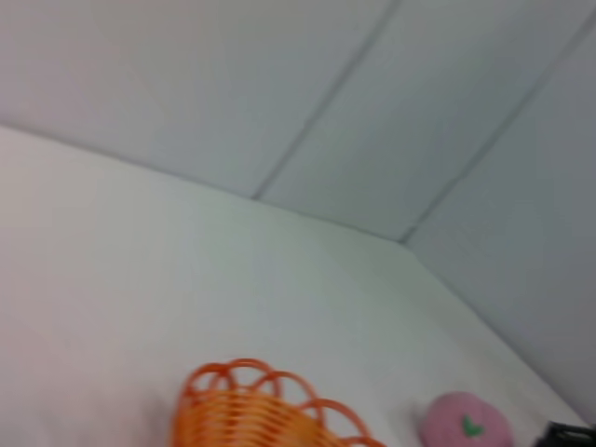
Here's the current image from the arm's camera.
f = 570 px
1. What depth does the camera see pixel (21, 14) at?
Maybe 365 mm.
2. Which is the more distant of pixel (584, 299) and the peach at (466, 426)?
Pixel (584, 299) is more distant.
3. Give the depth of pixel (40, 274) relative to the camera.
About 294 mm.
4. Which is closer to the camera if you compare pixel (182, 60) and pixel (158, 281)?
Closer: pixel (158, 281)
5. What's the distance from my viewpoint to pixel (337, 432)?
That's 353 mm.
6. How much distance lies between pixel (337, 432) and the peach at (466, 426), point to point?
Somewhere around 103 mm.
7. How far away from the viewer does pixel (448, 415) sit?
404 mm or so.
